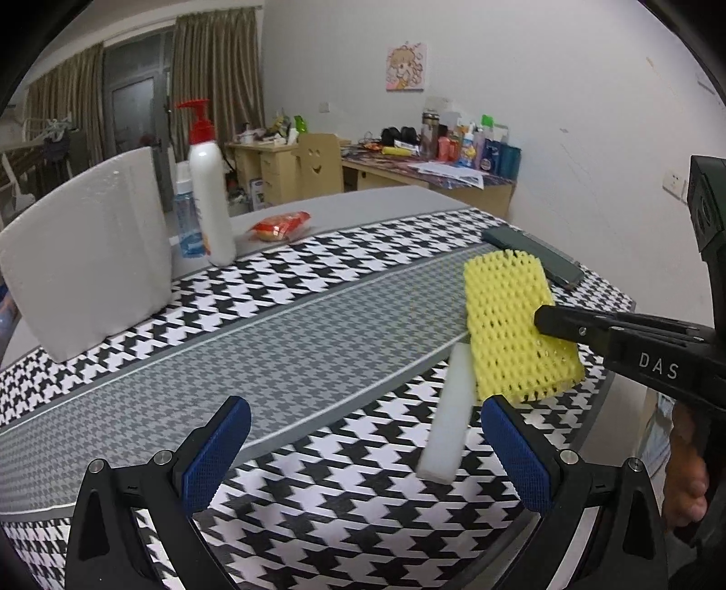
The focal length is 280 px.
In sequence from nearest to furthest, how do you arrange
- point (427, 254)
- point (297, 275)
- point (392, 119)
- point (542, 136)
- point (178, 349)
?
1. point (178, 349)
2. point (297, 275)
3. point (427, 254)
4. point (542, 136)
5. point (392, 119)

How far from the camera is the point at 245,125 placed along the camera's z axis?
8.275 ft

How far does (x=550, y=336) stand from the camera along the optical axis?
0.15 m

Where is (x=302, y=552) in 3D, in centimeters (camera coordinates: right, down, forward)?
(-3.1, 11.5, 9.8)

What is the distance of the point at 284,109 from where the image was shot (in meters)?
2.26

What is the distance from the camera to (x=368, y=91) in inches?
53.00

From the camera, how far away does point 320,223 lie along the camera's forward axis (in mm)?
390

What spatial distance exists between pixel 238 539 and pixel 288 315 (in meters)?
0.18

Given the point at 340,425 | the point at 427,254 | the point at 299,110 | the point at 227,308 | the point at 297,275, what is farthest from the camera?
the point at 299,110

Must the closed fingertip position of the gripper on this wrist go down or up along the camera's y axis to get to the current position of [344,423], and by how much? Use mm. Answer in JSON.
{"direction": "down", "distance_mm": 30}

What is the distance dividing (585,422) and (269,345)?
0.25 m

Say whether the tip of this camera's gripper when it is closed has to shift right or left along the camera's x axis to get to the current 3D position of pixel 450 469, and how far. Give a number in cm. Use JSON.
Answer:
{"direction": "right", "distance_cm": 4.6}

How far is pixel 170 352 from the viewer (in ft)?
0.63

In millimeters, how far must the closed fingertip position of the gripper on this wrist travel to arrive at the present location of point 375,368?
63

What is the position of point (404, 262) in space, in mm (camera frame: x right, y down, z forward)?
(45, -60, 309)

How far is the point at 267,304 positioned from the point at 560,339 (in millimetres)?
233

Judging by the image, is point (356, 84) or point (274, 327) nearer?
point (274, 327)

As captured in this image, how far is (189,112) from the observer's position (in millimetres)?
2139

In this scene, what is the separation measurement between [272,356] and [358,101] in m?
1.92

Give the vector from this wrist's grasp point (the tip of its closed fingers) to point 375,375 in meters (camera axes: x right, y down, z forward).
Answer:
(0.007, 0.006, 0.058)

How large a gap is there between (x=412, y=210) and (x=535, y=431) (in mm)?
443

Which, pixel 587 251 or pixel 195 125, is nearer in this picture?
pixel 195 125

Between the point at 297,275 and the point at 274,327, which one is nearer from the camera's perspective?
the point at 274,327

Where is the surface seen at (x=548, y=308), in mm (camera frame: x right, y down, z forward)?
(108, -5, 140)

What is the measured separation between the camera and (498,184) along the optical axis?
810 mm

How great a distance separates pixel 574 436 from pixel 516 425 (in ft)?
0.41

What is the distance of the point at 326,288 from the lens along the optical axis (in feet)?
0.87
